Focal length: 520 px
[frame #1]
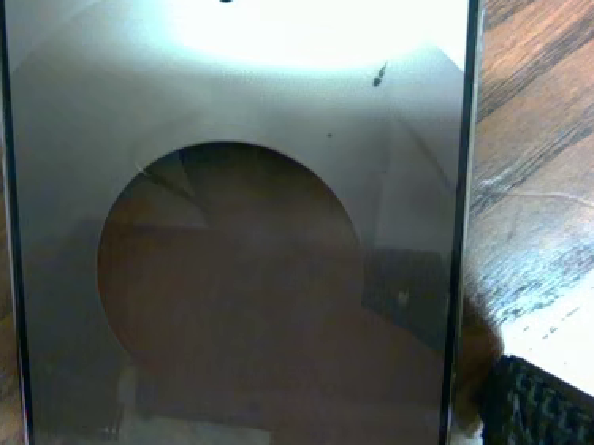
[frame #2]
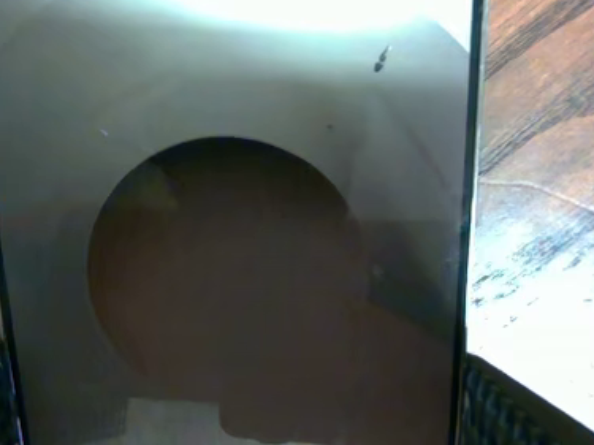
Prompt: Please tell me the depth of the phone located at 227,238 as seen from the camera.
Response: around 78 mm

